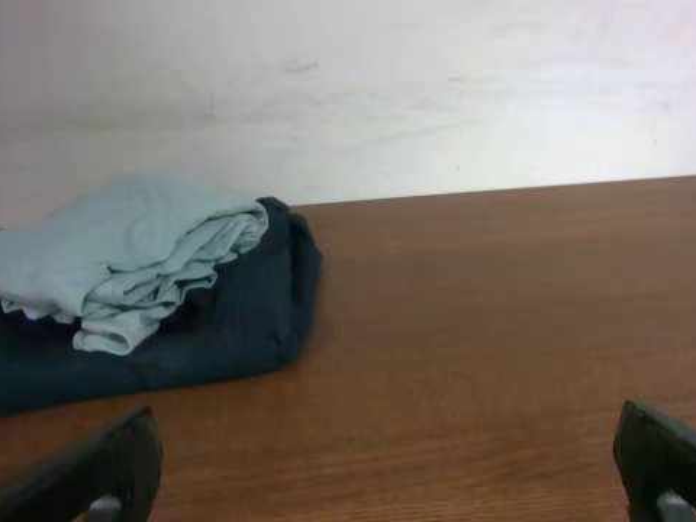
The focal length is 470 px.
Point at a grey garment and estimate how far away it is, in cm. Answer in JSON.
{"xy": [105, 263], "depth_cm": 32.3}
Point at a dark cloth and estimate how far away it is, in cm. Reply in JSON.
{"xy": [5, 367], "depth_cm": 31.2}
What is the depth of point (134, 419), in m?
0.09
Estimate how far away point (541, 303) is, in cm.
41.0
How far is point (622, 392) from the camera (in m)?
0.32
